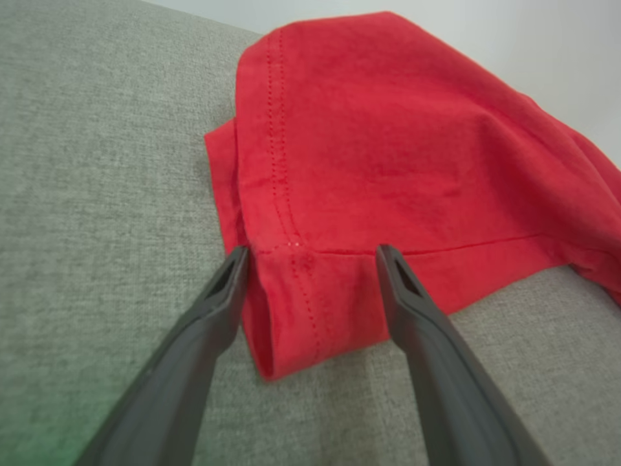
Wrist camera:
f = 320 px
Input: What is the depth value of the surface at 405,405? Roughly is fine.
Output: About 10cm.
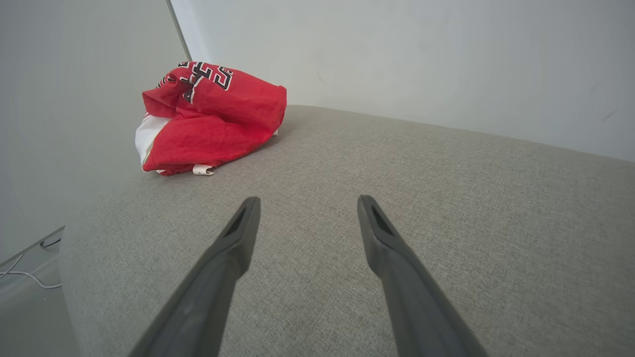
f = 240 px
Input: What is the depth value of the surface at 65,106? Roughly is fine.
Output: About 66cm.
